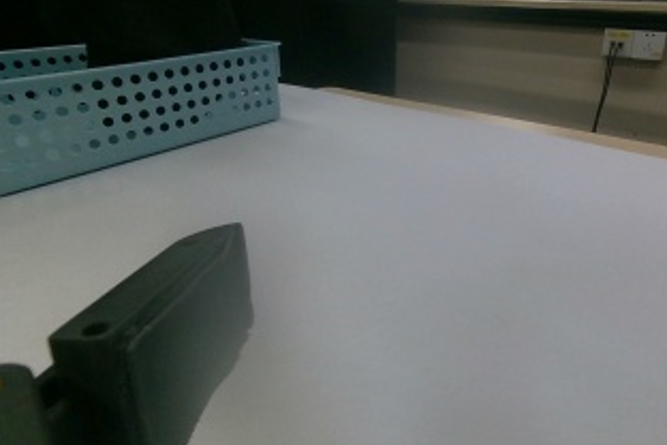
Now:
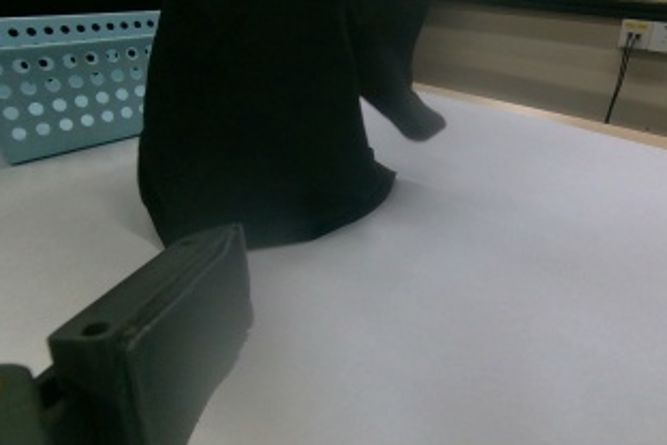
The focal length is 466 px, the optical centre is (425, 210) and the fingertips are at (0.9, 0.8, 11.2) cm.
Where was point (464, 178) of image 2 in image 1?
[451, 189]
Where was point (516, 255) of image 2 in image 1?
[505, 262]
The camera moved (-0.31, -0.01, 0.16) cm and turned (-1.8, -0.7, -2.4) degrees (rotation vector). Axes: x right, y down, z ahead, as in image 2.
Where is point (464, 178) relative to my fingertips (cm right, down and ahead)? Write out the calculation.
In image 1: (451, 189)
Lens distortion: small
Corrected for the turn = (451, 189) rotated by (1.8, 0.7, 2.4) degrees = (458, 176)
Disparity in x = 458 - 464 = -6 px, too small to triangulate
Depth ≈ 35.4 cm
Right of the camera = (x - centre x) × depth / focal length = (464 - 425) × 35.4 / 466 = 3.0 cm
Down from the camera = (y - centre y) × depth / focal length = (178 - 210) × 35.4 / 466 = -2.4 cm
From the fingertips = (right, down, depth) - fingertips = (3.0, -2.4, 35.4) - (0.9, 0.8, 11.2) = (2.1, -3.2, 24.2) cm
Would the fingertips close on that exact spot? no
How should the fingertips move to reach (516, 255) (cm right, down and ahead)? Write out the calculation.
In image 1: (505, 262)
Lens distortion: small
Corrected for the turn = (505, 262) rotated by (1.8, 0.7, 2.4) degrees = (509, 251)
Disparity in x = 509 - 516 = -7 px, too small to triangulate
Depth ≈ 26.5 cm
Right of the camera = (x - centre x) × depth / focal length = (516 - 425) × 26.5 / 466 = 5.2 cm
Down from the camera = (y - centre y) × depth / focal length = (255 - 210) × 26.5 / 466 = 2.6 cm
From the fingertips = (right, down, depth) - fingertips = (5.2, 2.6, 26.5) - (0.9, 0.8, 11.2) = (4.3, 1.8, 15.3) cm
Would the fingertips close on that exact spot? no
